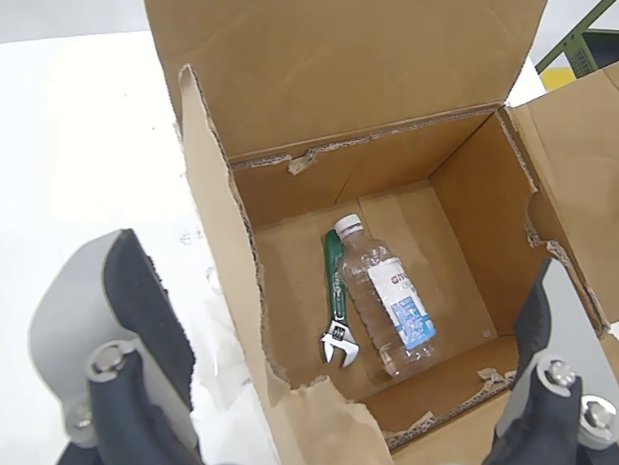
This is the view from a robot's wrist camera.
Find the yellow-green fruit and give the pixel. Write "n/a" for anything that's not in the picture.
n/a
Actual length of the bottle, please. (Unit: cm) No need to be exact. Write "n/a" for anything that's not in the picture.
19
